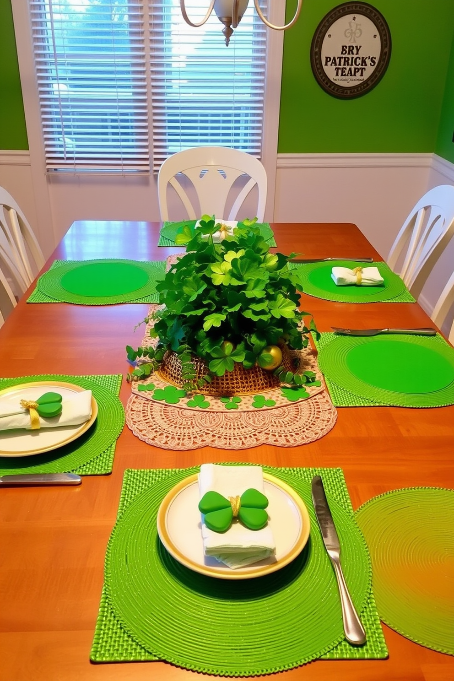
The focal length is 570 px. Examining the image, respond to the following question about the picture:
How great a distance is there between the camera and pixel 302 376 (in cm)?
114

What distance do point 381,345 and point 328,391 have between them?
0.80 feet

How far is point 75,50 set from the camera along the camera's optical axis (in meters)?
2.86

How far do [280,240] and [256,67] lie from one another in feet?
4.73

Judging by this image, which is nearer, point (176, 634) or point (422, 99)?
point (176, 634)

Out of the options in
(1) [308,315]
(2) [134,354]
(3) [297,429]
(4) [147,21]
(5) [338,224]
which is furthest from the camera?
(4) [147,21]

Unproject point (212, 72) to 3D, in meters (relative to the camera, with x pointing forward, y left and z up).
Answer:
(2.95, 0.07, 1.37)

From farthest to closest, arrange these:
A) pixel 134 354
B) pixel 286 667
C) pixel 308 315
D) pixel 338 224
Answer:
pixel 338 224, pixel 308 315, pixel 134 354, pixel 286 667

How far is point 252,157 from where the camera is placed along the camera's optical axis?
7.63ft

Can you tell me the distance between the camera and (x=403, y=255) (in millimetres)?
3467

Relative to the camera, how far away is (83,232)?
203cm

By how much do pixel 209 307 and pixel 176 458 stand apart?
12.1 inches

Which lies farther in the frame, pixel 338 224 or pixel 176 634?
pixel 338 224

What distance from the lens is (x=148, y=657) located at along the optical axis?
63cm

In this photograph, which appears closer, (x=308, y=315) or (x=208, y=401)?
(x=208, y=401)

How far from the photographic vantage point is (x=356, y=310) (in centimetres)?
149

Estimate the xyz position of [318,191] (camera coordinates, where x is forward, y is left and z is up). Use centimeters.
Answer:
(317, -51, 83)

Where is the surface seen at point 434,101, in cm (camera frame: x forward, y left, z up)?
(301, -109, 126)

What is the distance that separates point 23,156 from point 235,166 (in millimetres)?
1337

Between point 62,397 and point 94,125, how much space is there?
2395mm

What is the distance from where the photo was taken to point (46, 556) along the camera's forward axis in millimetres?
750

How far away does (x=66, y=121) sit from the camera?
3012 millimetres

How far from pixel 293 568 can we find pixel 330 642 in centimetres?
10
